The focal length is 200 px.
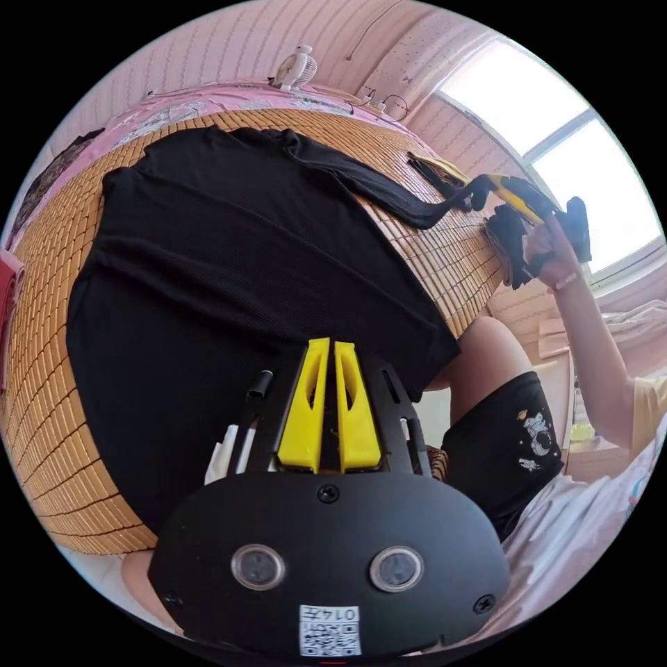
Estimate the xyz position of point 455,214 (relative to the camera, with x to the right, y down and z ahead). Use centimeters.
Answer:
(33.9, -35.7, 43.0)

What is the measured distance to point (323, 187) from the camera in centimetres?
24.4

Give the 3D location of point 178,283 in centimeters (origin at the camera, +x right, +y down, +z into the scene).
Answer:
(-15.1, -5.2, 14.5)

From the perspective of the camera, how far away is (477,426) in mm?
239

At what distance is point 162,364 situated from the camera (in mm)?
126

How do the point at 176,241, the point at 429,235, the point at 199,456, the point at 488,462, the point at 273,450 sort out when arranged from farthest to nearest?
1. the point at 429,235
2. the point at 488,462
3. the point at 176,241
4. the point at 199,456
5. the point at 273,450

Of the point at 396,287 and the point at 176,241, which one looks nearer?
the point at 176,241

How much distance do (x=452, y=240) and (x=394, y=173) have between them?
0.222 meters

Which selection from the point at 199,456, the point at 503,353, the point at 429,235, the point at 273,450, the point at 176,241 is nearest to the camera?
the point at 273,450

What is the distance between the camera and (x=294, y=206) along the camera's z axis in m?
0.216

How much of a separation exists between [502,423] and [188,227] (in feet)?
1.598

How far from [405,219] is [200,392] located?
1.271 ft

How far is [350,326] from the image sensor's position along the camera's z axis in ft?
0.663

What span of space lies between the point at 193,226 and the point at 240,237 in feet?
0.202

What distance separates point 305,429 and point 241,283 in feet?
0.507

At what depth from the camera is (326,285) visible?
20.3 centimetres

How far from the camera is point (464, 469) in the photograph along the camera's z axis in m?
0.217

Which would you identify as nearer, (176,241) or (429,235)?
(176,241)

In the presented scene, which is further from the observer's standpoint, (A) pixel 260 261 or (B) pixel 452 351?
(B) pixel 452 351

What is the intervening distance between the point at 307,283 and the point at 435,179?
23.26 inches

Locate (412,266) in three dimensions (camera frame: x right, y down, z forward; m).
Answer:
(0.116, -0.111, 0.275)

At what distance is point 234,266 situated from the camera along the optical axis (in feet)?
0.560

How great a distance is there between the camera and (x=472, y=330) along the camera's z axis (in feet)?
1.078
